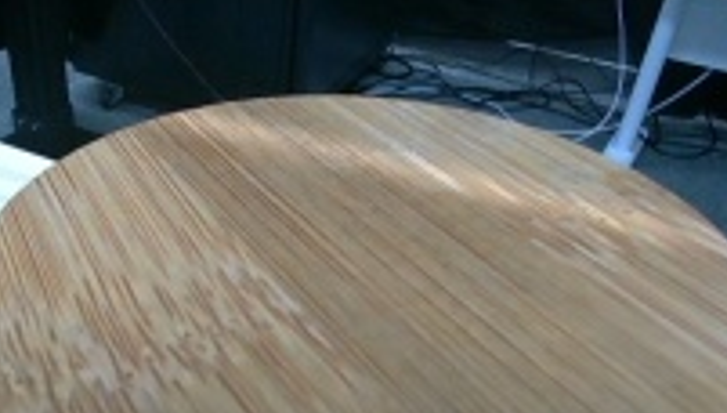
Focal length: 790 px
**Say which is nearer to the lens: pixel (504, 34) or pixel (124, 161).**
pixel (124, 161)

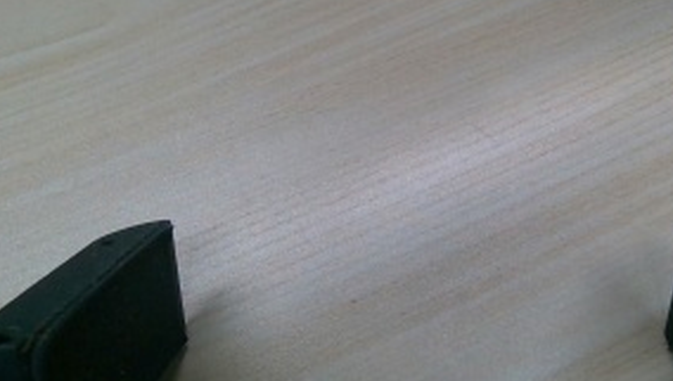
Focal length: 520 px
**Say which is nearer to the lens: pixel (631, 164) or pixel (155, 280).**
pixel (155, 280)

